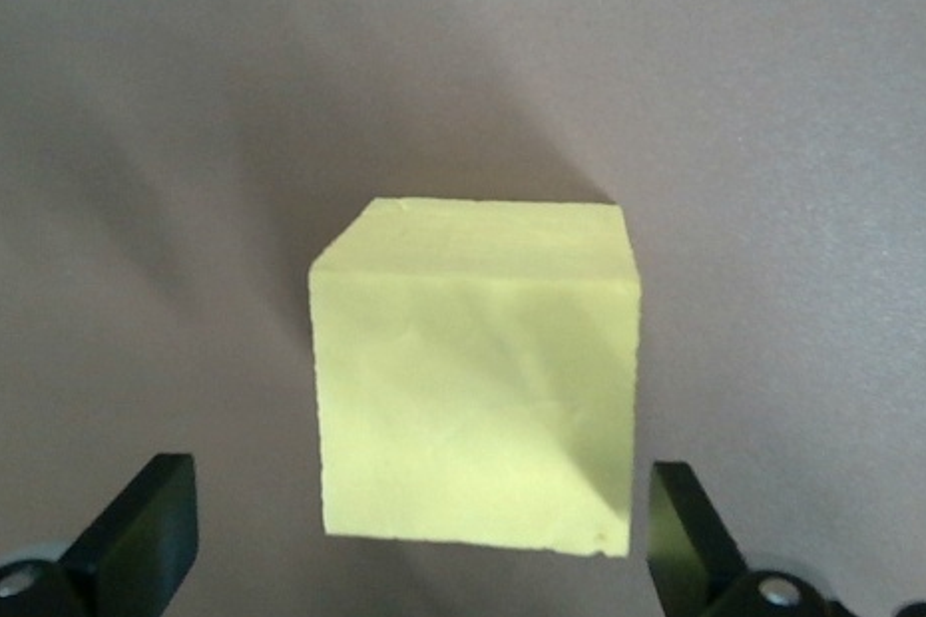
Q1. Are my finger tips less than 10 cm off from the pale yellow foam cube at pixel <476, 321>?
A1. Yes.

